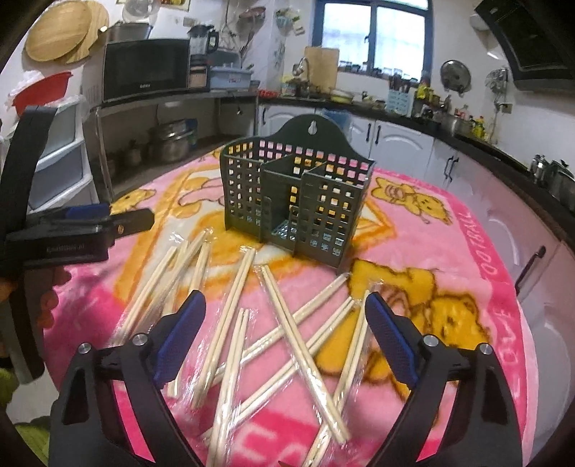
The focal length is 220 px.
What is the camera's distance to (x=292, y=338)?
0.174 m

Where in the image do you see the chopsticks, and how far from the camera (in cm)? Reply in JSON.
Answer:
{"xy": [298, 344], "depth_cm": 16.9}

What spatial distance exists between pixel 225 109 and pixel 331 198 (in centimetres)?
169.3

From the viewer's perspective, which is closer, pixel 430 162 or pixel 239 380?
pixel 239 380

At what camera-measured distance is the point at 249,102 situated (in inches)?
55.03

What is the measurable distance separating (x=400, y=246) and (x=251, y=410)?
0.288 meters

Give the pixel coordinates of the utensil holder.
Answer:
(298, 204)

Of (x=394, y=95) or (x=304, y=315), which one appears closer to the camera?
(x=304, y=315)

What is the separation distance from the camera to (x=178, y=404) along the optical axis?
0.376 ft

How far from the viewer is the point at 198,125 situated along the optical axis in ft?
4.657

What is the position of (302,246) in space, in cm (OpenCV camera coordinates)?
(2.0, 1.4, 26.7)

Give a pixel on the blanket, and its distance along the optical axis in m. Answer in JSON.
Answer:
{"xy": [467, 258], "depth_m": 0.286}

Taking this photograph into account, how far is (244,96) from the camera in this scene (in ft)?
4.498

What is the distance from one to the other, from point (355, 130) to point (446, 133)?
2.112ft

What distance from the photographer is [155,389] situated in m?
0.044

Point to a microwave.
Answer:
[146, 68]

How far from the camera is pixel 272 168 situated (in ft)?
0.811

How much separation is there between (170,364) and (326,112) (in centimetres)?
146.7

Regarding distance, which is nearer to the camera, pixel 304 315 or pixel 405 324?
pixel 405 324

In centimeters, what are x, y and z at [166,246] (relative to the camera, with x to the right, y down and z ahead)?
(-16.0, 1.4, 26.5)

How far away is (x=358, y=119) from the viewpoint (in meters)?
1.233
